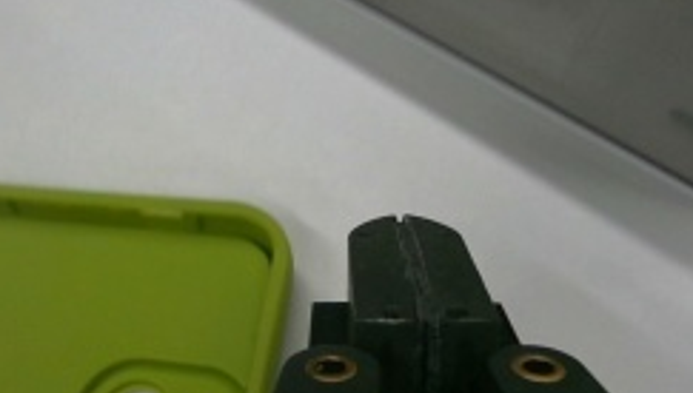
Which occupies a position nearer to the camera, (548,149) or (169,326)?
(169,326)

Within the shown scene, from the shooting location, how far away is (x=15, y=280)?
14.1 centimetres

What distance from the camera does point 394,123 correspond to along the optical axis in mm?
167

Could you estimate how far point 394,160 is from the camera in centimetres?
16.1

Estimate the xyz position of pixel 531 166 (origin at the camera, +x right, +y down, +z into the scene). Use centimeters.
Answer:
(4.7, -0.7, 15.7)

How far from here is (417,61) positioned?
18.0 centimetres

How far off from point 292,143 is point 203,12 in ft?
0.200

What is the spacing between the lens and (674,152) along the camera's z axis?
0.147m

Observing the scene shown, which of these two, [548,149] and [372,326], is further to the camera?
[548,149]

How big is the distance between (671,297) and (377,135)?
0.264ft

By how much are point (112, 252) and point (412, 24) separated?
10.5 centimetres

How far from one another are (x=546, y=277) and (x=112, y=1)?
0.515ft

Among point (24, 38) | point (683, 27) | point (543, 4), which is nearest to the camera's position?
point (683, 27)

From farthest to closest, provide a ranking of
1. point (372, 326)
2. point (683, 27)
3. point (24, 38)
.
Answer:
point (24, 38) → point (683, 27) → point (372, 326)

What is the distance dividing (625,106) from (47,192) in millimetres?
140

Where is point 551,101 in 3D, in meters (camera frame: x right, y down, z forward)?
(0.054, -0.025, 0.164)

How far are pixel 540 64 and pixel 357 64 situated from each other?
5.1 centimetres

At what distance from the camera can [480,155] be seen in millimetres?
160

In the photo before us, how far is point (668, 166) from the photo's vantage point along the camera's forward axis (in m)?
0.151

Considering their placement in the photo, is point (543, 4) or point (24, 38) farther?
point (24, 38)

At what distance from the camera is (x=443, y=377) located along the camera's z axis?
2.94 inches

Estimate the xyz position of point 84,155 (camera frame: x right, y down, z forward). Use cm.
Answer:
(-7.0, -1.1, 16.6)

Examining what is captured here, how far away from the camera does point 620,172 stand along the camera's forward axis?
0.510 feet
